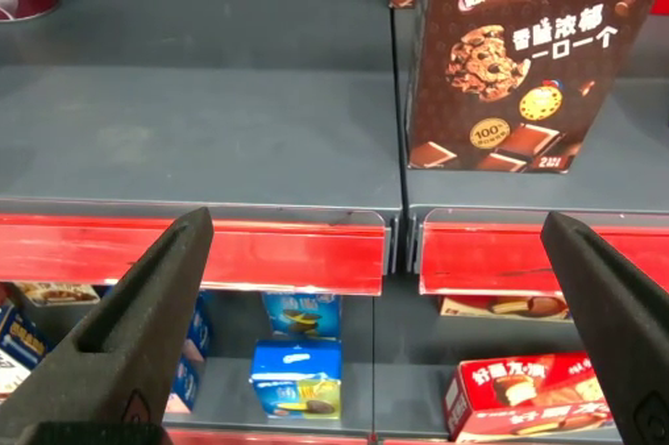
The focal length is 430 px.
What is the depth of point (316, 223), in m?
0.220
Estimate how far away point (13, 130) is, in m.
0.264
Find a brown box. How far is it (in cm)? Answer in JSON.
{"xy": [519, 58], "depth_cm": 18.7}
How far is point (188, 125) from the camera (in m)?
0.265
